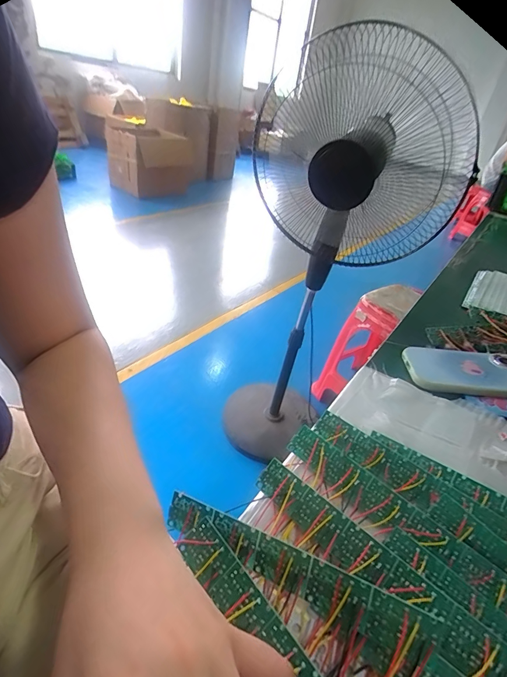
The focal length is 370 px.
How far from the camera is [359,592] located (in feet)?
0.660

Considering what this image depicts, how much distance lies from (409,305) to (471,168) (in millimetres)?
712

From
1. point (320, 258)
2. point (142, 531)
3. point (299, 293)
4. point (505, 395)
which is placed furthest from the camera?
point (299, 293)

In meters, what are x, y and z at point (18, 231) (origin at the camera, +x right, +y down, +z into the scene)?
(-0.160, -0.072, 0.249)

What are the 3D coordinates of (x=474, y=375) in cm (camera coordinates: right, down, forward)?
(25.8, 4.3, 42.7)

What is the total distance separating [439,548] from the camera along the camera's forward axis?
0.244 meters

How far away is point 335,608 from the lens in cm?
20.5

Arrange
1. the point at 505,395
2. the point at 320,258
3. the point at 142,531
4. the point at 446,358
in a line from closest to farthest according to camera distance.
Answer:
the point at 142,531, the point at 505,395, the point at 446,358, the point at 320,258

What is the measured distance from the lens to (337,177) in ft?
2.439

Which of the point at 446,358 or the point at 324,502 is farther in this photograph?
the point at 446,358

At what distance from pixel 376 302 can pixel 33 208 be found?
3.713 feet

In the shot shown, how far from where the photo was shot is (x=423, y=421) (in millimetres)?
371

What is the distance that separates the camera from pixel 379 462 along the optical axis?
1.002ft

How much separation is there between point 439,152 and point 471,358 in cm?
36.5

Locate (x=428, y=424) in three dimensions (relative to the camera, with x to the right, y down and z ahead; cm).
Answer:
(17.6, 8.6, 36.8)

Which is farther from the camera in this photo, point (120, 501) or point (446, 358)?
point (446, 358)

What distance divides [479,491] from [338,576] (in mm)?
145

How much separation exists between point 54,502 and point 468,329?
1.829 feet

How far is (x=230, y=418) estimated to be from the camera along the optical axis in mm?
1389

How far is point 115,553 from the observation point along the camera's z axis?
18.9cm

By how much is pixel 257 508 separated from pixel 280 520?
0.75 inches

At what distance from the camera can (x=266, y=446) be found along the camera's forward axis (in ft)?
4.042

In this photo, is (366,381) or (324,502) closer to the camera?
(324,502)
